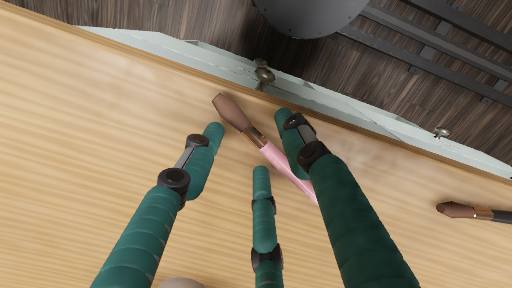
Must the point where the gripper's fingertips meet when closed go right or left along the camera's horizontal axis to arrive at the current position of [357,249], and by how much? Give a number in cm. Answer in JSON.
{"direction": "right", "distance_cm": 2.7}

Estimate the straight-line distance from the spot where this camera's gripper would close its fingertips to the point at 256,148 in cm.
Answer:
1.7

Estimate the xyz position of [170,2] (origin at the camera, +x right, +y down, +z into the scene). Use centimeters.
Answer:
(-36.6, -60.6, 86.6)

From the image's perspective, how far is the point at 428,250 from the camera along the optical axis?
0.827ft

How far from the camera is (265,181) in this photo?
170 millimetres

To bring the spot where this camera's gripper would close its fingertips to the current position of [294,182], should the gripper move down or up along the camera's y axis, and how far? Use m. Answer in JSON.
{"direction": "down", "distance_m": 0.032}

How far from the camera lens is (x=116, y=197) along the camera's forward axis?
0.682ft

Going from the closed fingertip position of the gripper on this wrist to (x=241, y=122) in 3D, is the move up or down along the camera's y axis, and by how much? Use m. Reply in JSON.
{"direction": "up", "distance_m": 0.020}

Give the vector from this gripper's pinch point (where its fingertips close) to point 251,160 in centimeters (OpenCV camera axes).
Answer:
(-0.2, 1.2, 2.2)

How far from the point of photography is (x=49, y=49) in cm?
14.5

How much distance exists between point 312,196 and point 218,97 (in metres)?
0.125

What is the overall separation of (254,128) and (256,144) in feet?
0.044

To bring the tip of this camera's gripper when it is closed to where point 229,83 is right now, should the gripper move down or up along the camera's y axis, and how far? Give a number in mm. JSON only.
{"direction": "up", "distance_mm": 55}

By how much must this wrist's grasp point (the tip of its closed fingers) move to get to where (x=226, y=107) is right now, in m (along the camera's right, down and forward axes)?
(-0.020, -0.030, -0.017)

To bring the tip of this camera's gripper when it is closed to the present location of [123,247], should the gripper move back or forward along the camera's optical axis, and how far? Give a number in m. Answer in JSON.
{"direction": "back", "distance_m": 0.102}

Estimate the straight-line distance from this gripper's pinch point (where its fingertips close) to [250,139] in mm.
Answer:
8

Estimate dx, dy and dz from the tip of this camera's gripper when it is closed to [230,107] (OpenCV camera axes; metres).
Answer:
(-0.017, -0.030, -0.016)

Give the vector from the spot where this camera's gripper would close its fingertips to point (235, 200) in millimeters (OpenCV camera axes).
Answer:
(-19, 56, 44)

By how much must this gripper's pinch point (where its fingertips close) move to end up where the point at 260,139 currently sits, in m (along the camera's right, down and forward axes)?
(0.006, -0.007, -0.003)
